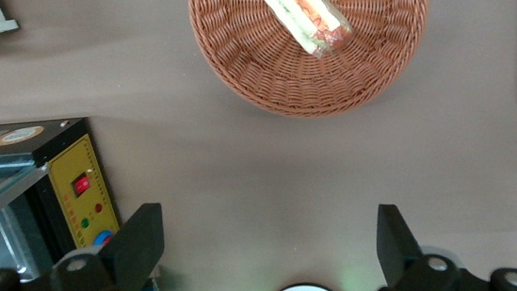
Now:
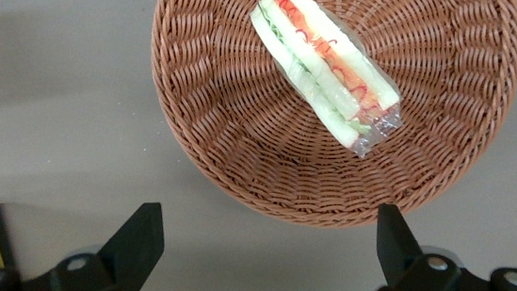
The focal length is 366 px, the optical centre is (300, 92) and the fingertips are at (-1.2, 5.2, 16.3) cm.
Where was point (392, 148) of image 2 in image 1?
[352, 65]
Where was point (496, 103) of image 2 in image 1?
[414, 30]
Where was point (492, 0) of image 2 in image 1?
out of view
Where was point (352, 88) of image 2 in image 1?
[313, 19]
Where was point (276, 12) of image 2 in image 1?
out of view
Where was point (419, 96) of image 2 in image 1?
[369, 28]
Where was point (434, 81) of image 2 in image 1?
[378, 17]
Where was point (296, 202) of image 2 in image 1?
[287, 102]
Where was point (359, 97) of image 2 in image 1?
[317, 24]
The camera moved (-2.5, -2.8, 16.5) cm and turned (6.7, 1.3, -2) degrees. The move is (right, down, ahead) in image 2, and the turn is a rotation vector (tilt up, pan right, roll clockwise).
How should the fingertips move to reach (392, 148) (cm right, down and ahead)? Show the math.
Match in image 1: (352, 65)
Lens distortion: small
With the camera's turn undone = (352, 65) rotated by (-6.7, -1.3, 2) degrees = (344, 110)
Disparity in x = 344 - 392 = -48 px
Pixels from centre = 344 - 300 = 44 px
Depth = (focal length * move right - pixels from centre * move ahead) / disparity = (366 * (-2.5) - 44 * 16.5) / (-48) = (-915 - 726) / (-48) = -1641 / (-48) = 34.2 cm
Right of the camera = (x - centre x) * depth / focal length = (392 - 300) * 34.2 / 366 = 8.6 cm
Down from the camera = (y - centre y) * depth / focal length = (148 - 92) * 34.2 / 366 = 5.2 cm
Offset = (right, down, depth) - fingertips = (8.6, 5.2, 34.2) - (-1.2, 5.2, 16.3) = (9.8, 0.0, 17.9) cm
Would closing now pinch that exact spot? no
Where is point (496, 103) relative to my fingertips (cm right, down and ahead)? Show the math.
Match in image 1: (414, 30)
Lens distortion: small
With the camera's turn undone = (414, 30) rotated by (-6.7, -1.3, 2) degrees = (405, 77)
Disparity in x = 405 - 496 = -91 px
Pixels from centre = 405 - 300 = 105 px
Depth = (focal length * move right - pixels from centre * move ahead) / disparity = (366 * (-2.5) - 105 * 16.5) / (-91) = (-915 - 1732.5) / (-91) = -2647.5 / (-91) = 29.1 cm
Right of the camera: about 15.8 cm
Down from the camera: about 0.8 cm
Offset = (right, down, depth) - fingertips = (15.8, 0.8, 29.1) - (-1.2, 5.2, 16.3) = (17.0, -4.4, 12.8) cm
Would closing now pinch that exact spot? no
